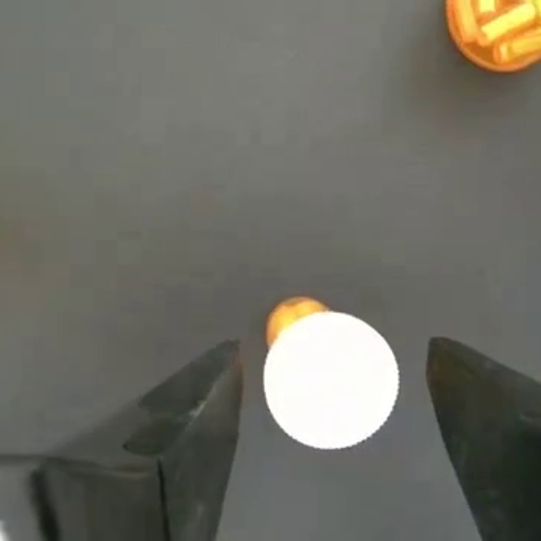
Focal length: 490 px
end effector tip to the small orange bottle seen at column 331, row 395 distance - 1.8 cm.
